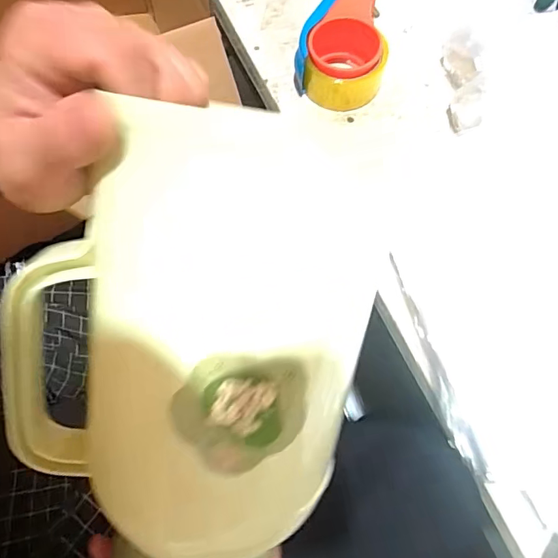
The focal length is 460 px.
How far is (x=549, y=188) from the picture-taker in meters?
0.490

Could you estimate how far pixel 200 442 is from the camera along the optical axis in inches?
7.06

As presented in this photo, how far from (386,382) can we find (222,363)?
1.481 feet

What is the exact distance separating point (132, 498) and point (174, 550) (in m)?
0.032

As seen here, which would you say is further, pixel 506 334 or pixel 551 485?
pixel 506 334

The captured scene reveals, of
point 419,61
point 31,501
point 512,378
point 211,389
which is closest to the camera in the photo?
point 211,389

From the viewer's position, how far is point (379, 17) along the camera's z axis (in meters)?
0.561

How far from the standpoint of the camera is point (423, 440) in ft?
1.237

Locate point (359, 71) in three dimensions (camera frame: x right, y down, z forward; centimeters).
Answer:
(8.4, -21.9, 47.7)

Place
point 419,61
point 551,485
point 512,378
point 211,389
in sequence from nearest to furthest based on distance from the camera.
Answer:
point 211,389, point 551,485, point 512,378, point 419,61

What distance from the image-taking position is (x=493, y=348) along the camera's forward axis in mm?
449

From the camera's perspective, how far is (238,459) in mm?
185

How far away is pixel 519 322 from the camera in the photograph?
457 millimetres

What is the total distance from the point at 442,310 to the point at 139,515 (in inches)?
13.31

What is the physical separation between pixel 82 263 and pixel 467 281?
37.7cm

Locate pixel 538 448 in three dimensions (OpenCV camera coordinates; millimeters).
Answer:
(219, 142, 413)

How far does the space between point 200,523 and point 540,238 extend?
42.5 cm

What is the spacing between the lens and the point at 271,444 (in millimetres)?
187

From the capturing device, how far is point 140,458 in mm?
211

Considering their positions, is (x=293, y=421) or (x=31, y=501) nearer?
(x=293, y=421)

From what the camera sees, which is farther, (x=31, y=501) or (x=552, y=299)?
(x=552, y=299)

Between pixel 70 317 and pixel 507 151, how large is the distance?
449 millimetres

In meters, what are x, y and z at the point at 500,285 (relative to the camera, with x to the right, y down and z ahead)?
(0.215, 0.005, 0.462)
